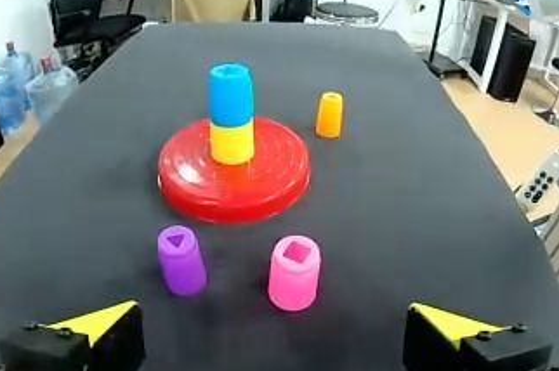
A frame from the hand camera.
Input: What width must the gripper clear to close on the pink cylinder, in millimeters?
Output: 38 millimeters
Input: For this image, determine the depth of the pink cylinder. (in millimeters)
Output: 258 millimeters
